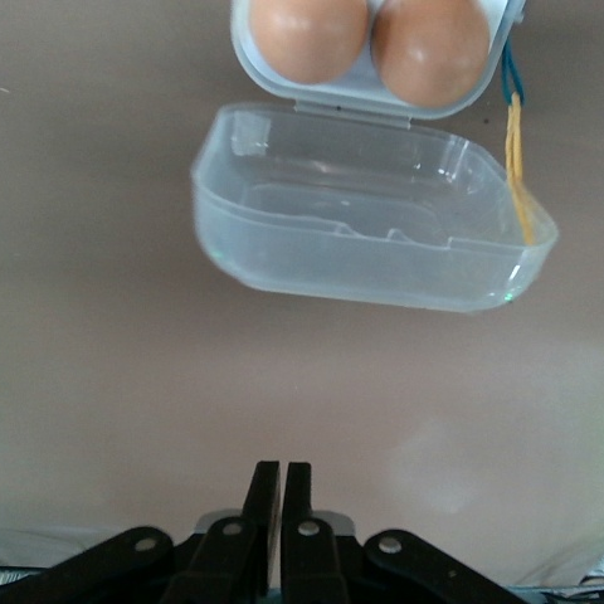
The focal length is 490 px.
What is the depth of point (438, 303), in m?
0.131
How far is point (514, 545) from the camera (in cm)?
58.2
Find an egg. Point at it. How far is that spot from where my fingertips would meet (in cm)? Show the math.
Where the fingertips would meet: pixel (284, 491), depth: about 16.4 cm
Egg: pixel (308, 40), depth: about 16.5 cm
Ahead = object depth - fingertip depth = 16.5 - 16.4 = 0.1 cm
Right of the fingertips: about 0.8 cm
Down from the fingertips: about -15.3 cm
Distance = sqrt(ahead^2 + right^2 + down^2) = sqrt(0.1^2 + 0.8^2 + (-15.3)^2) = 15.3 cm
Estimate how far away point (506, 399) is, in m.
0.387
